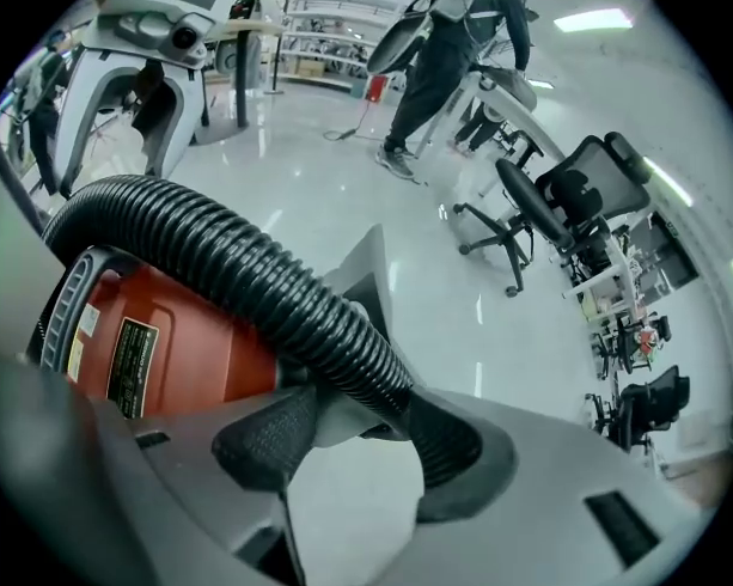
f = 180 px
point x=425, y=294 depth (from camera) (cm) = 70.4
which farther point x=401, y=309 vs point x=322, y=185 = point x=322, y=185
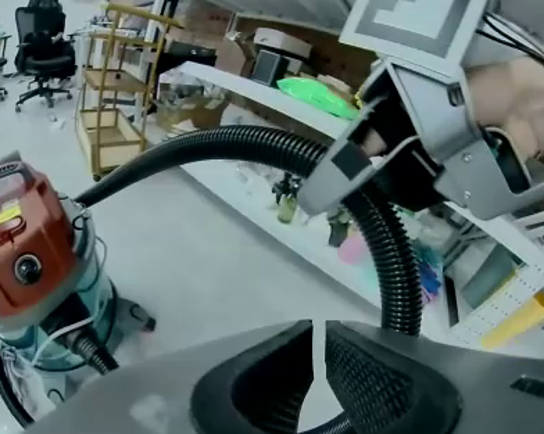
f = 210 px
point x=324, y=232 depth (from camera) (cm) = 73.4
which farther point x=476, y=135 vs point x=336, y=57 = point x=336, y=57
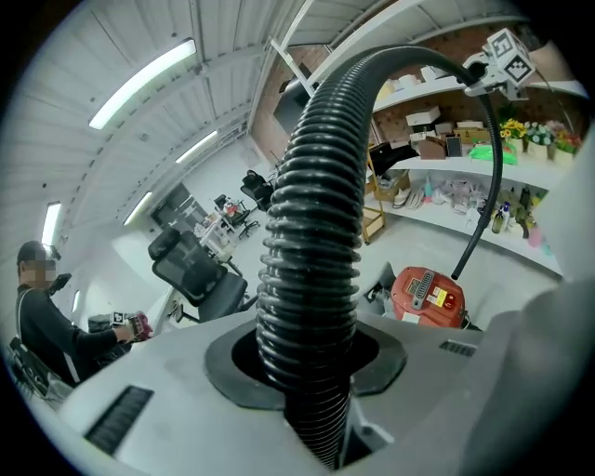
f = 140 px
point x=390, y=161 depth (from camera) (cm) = 81.4
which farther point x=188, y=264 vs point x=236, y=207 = point x=236, y=207
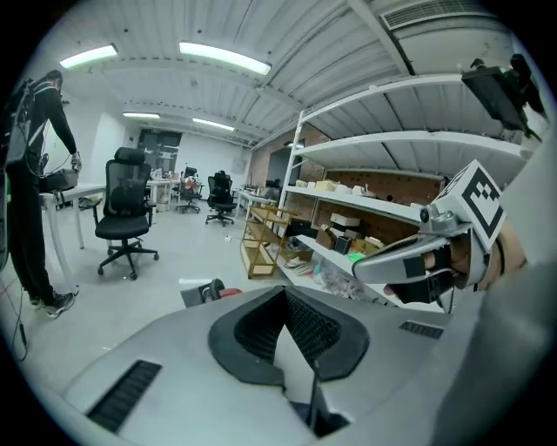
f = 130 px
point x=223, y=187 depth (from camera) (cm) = 300.1
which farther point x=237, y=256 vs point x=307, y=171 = point x=307, y=171
